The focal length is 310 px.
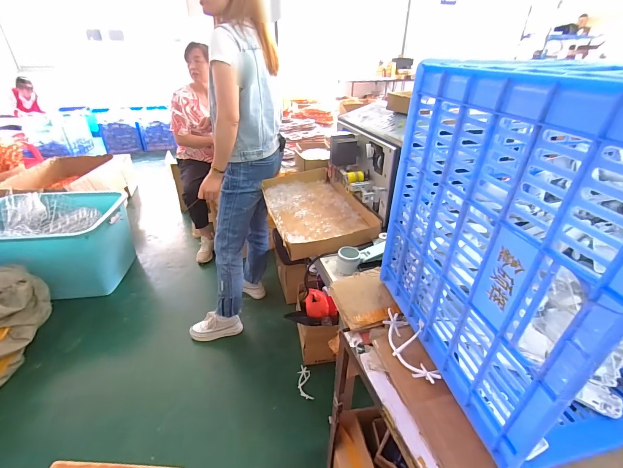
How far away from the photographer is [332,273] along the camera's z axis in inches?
31.48

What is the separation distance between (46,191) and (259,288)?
1.29 m

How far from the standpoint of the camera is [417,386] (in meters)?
0.52

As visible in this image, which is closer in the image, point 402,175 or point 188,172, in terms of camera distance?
point 402,175

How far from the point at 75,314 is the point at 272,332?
37.75 inches

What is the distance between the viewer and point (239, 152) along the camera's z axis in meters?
1.15

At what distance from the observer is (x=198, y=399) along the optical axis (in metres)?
1.24

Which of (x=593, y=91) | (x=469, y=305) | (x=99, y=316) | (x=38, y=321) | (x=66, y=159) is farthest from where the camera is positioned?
(x=66, y=159)

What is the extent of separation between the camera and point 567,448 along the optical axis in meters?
0.42

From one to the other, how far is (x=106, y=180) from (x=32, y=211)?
51.8 centimetres

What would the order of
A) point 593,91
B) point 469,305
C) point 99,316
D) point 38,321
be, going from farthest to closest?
1. point 99,316
2. point 38,321
3. point 469,305
4. point 593,91

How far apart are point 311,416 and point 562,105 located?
116.1 cm

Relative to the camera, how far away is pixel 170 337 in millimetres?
1472

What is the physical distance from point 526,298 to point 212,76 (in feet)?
3.49

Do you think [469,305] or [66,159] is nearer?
[469,305]

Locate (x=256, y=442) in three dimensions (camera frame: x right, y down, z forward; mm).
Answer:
(-190, 723, 1076)

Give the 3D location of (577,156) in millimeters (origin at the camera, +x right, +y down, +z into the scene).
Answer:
(245, -71, 284)

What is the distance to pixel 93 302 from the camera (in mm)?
1575

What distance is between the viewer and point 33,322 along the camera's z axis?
1.33 metres

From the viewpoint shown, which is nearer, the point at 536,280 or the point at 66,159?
the point at 536,280

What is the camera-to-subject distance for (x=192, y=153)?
6.196 ft

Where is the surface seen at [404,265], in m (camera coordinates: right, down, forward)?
(0.187, 0.063, 0.622)

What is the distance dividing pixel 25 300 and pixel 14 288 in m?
0.07
